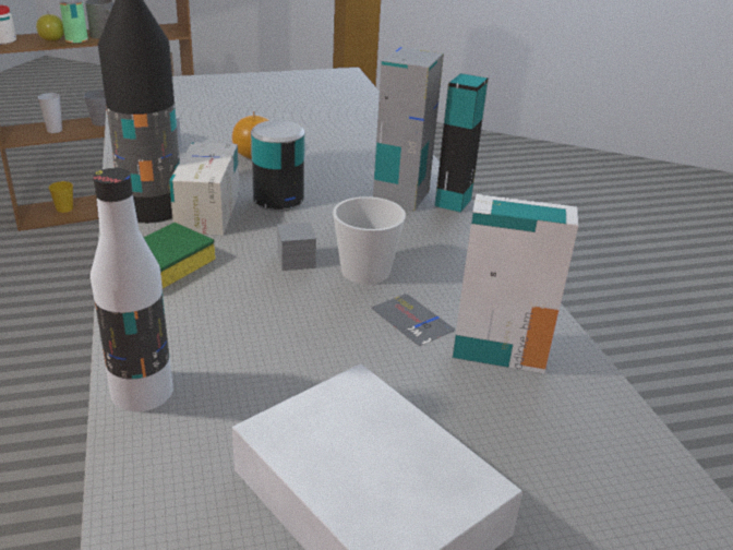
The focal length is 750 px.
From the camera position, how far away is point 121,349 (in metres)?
0.664

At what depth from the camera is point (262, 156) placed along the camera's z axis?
3.343ft

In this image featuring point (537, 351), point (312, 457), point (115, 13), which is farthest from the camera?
point (115, 13)

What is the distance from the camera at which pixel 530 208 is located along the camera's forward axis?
2.353 feet

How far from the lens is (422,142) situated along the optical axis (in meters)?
1.031

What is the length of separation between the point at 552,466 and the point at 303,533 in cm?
23.7

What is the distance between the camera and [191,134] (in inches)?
50.69

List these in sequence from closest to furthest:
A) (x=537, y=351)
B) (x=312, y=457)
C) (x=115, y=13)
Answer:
1. (x=312, y=457)
2. (x=537, y=351)
3. (x=115, y=13)

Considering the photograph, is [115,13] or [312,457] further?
[115,13]

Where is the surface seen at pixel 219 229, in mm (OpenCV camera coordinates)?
(-195, -60, 991)

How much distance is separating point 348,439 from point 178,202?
48.0cm

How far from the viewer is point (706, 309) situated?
2.253 meters

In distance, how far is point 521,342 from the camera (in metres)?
0.772

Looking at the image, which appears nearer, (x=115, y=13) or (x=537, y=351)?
(x=537, y=351)

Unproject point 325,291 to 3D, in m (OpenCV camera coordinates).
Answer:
(-0.049, 0.020, 0.894)

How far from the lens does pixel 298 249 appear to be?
3.011 feet

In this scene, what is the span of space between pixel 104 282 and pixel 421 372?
33.0 cm

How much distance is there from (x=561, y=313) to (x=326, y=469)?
0.403 metres

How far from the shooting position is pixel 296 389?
0.744 meters

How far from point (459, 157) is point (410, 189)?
3.15 inches

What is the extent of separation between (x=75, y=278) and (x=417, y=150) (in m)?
1.520

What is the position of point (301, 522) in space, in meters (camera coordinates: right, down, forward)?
(-0.050, 0.189, 0.573)
